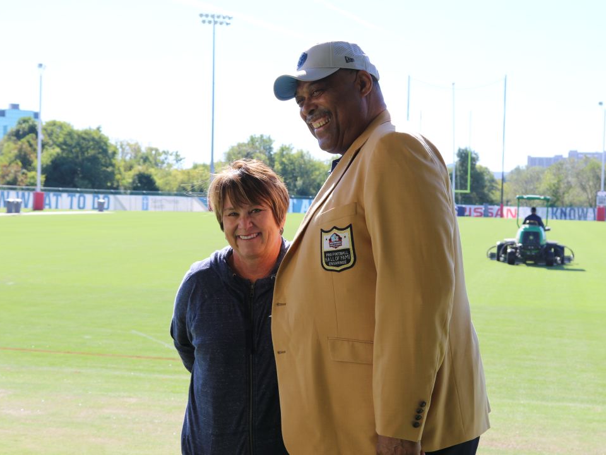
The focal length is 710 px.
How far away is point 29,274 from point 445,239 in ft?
41.6

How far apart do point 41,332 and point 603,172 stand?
1932 inches

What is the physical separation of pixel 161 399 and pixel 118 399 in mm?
287

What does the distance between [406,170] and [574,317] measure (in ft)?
27.4

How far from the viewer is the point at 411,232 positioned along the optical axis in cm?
158

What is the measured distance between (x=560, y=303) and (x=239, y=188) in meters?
9.18

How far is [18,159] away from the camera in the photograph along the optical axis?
57419 mm

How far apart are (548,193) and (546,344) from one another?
5958cm

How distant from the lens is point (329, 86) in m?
1.90

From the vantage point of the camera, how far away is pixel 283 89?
1996 mm

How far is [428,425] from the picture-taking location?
1694 mm

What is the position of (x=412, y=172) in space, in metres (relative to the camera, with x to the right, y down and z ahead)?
(0.25, -0.12, 1.60)

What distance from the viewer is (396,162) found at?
161 centimetres

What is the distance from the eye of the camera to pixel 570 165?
66091 mm

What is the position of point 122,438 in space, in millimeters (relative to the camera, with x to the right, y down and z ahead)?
(-979, 1144, 3859)

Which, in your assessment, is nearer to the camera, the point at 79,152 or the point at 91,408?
the point at 91,408

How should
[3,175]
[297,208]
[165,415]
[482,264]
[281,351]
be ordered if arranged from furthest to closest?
[3,175]
[297,208]
[482,264]
[165,415]
[281,351]

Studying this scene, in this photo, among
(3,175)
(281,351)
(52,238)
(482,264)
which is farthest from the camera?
(3,175)

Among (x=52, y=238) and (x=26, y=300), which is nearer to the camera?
(x=26, y=300)

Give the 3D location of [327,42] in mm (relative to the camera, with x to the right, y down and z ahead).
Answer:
(66, -484, 1851)

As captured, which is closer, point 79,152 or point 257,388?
point 257,388

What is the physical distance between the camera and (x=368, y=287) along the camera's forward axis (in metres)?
1.70

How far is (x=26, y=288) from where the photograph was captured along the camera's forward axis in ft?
37.3
